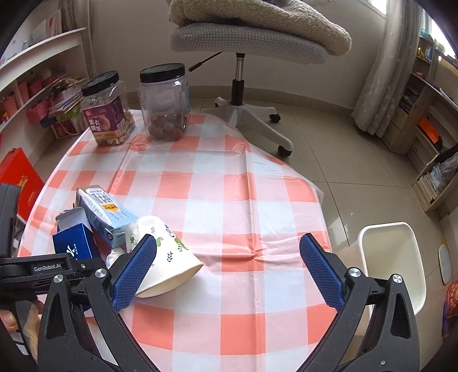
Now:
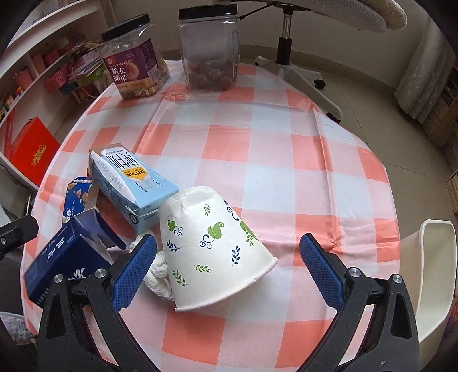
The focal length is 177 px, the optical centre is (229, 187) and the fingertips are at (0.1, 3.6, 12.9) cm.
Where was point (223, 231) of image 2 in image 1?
[162, 243]
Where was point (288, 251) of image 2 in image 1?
[217, 260]
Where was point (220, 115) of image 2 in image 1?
[171, 162]
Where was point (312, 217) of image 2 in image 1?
[236, 235]
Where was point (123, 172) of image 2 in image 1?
[102, 205]
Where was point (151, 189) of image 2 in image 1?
[121, 218]
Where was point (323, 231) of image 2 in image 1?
[245, 245]
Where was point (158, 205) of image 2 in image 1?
[125, 229]
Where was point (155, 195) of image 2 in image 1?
[124, 222]
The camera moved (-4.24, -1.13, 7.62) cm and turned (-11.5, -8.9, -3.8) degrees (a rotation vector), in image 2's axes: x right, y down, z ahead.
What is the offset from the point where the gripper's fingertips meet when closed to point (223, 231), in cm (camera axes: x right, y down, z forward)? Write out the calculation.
Match in image 1: (162, 243)
Lens distortion: too large to triangulate
Estimated depth: about 11.7 cm
Right of the camera = (x - centre x) * depth / focal length = (223 - 229) * 11.7 / 177 = -0.4 cm
Down from the camera = (y - centre y) * depth / focal length = (231 - 187) * 11.7 / 177 = 2.9 cm
From the fingertips = (right, down, depth) - fingertips = (-0.4, 2.9, 11.7) - (0.1, 3.6, 12.9) = (-0.5, -0.7, -1.2) cm
Would closing now pinch that exact spot? yes
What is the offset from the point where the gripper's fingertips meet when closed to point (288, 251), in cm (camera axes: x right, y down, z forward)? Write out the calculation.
Match in image 1: (217, 260)
Lens distortion: too large to triangulate
Estimated depth: about 15.6 cm
Right of the camera: about 5.8 cm
Down from the camera: about 6.1 cm
From the fingertips = (right, down, depth) - fingertips = (5.8, 6.1, 15.6) - (0.1, 3.6, 12.9) = (5.7, 2.5, 2.7) cm
Would closing now pinch that exact spot? no
